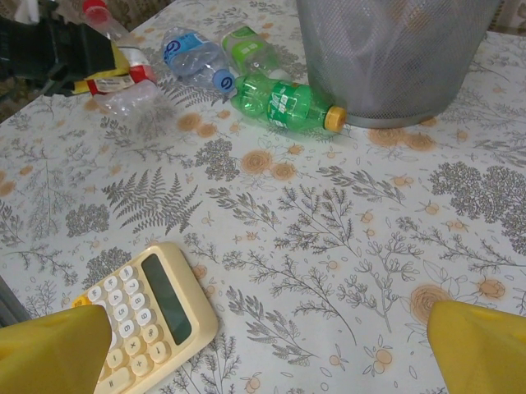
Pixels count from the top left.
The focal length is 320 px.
If someone meant to list the green bottle seen at 274,102 and the calculator from left to right but mistakenly went right to left, which would they name first, the calculator or the green bottle seen at 274,102? Return JSON.
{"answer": "the green bottle"}
Suppose a fan blew on the calculator from the side that faces the centre of the picture. Which way would it get pushed, left or right? Return JSON.
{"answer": "left"}
If the picture were mirrored top-to-bottom, would the calculator then sit nearer the bottom edge than the green bottle seen at 274,102? Return JSON.
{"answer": "no"}
